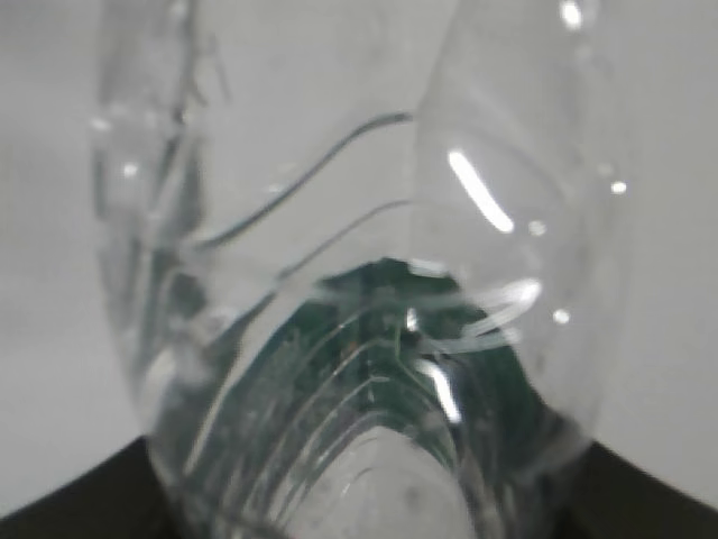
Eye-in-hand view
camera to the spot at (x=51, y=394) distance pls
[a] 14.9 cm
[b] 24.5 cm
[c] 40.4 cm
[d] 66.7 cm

[b] 24.5 cm

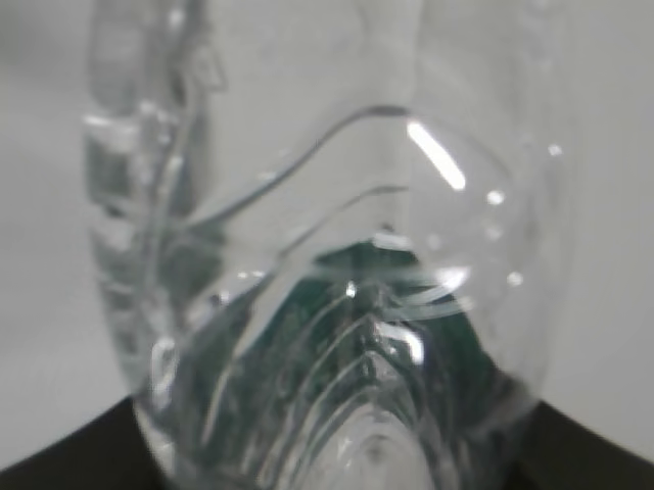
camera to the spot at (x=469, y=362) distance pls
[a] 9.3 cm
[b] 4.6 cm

[a] 9.3 cm

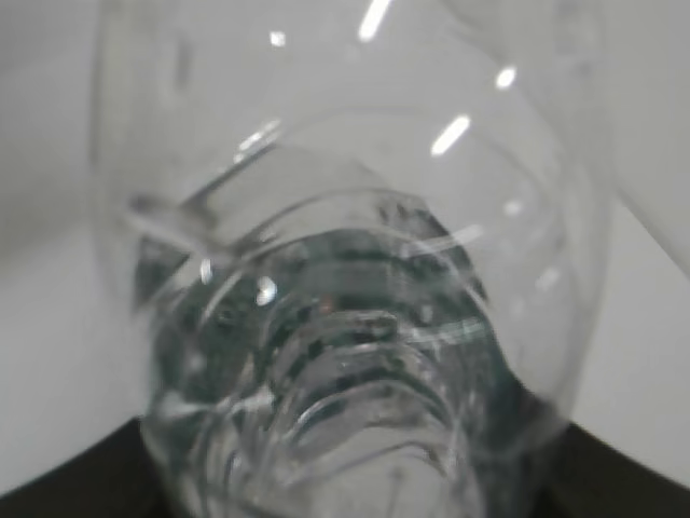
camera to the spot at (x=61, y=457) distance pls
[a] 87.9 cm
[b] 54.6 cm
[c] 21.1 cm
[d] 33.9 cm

[c] 21.1 cm

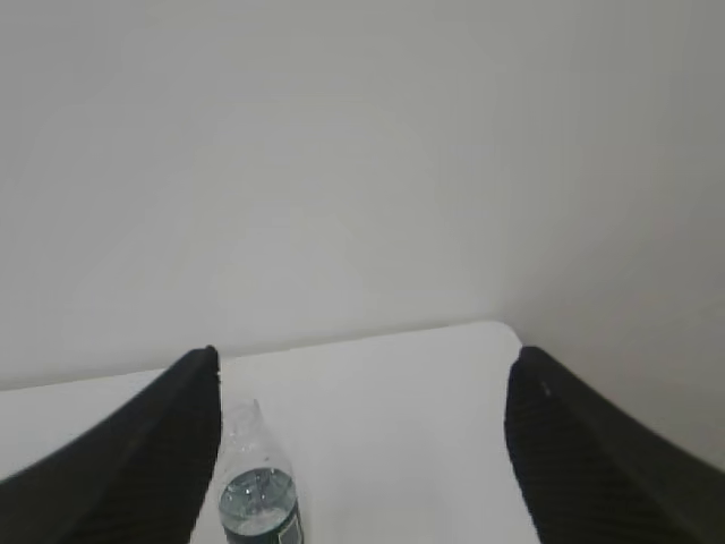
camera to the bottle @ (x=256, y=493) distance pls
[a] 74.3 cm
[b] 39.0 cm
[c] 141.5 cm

[b] 39.0 cm

